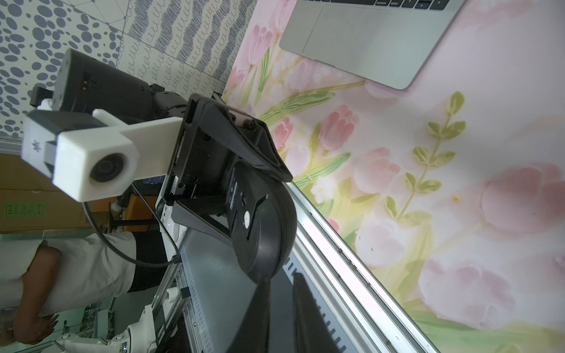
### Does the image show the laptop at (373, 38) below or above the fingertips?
In the image, the laptop at (373, 38) is above the fingertips.

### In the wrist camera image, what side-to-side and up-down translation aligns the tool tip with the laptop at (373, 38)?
Move the gripper 14 cm to the right and 12 cm up.

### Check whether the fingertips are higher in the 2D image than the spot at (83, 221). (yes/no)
No.

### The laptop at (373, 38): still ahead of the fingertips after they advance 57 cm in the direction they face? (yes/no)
No.

